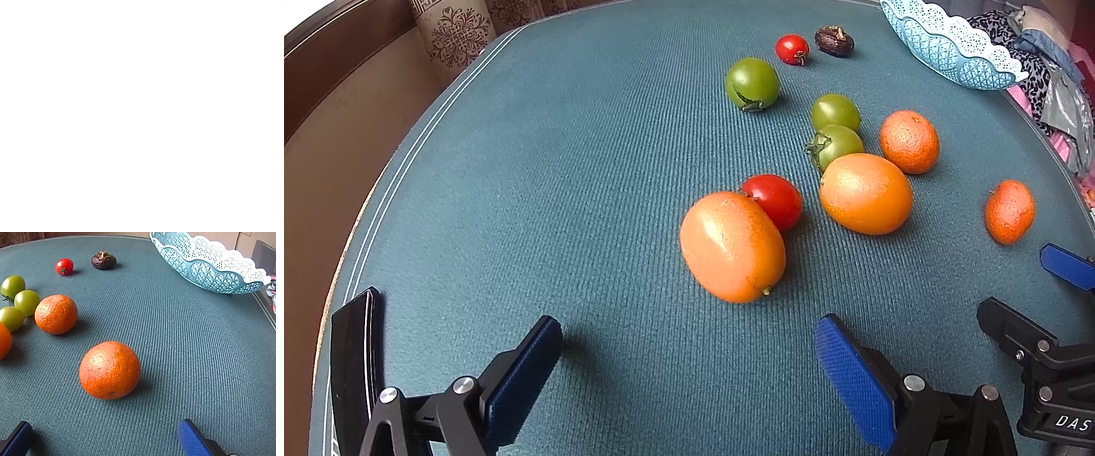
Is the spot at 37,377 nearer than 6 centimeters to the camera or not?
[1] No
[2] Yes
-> 1
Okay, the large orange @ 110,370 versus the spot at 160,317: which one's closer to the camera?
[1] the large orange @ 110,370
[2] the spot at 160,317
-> 1
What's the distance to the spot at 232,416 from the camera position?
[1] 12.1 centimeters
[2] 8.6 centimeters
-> 1
